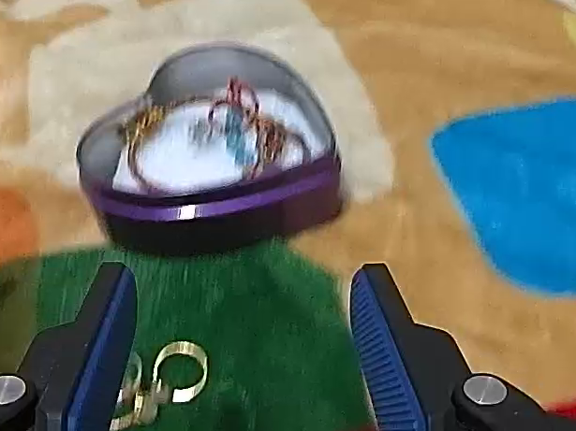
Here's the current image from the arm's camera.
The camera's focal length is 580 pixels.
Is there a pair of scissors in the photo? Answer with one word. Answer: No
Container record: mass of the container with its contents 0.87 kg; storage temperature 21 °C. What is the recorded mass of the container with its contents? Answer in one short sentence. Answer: The recorded mass is 0.87 kg.
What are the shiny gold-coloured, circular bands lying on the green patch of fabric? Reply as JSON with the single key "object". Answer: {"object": "rings"}
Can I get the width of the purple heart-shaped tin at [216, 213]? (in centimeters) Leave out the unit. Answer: 9.7
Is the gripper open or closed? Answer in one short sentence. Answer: The gripper is open.
